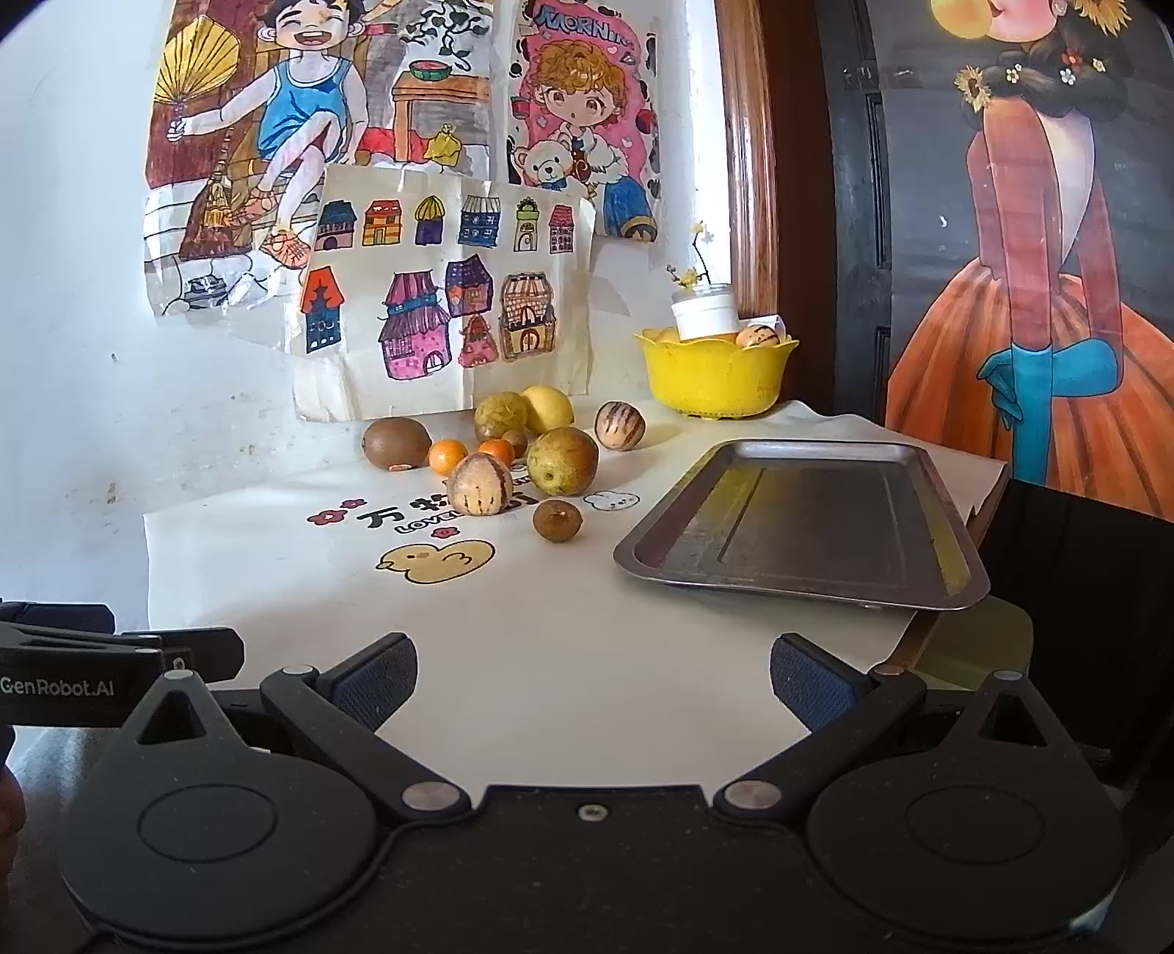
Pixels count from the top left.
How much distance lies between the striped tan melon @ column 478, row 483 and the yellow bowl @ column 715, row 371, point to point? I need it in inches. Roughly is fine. The striped tan melon @ column 478, row 483 and the yellow bowl @ column 715, row 371 sit about 14 in from each other.
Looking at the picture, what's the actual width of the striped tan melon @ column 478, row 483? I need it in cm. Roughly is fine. The striped tan melon @ column 478, row 483 measures 5 cm across.
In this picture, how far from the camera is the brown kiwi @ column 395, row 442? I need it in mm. The estimated depth of the brown kiwi @ column 395, row 442 from the camera is 467 mm.
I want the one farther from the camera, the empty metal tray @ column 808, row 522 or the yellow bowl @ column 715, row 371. Between the empty metal tray @ column 808, row 522 and the yellow bowl @ column 715, row 371, the more distant from the lens is the yellow bowl.
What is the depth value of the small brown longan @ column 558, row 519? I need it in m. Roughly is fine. The distance from the camera to the small brown longan @ column 558, row 519 is 0.33 m.
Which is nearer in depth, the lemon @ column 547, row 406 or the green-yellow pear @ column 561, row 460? The nearer to the camera, of the lemon @ column 547, row 406 and the green-yellow pear @ column 561, row 460, is the green-yellow pear.
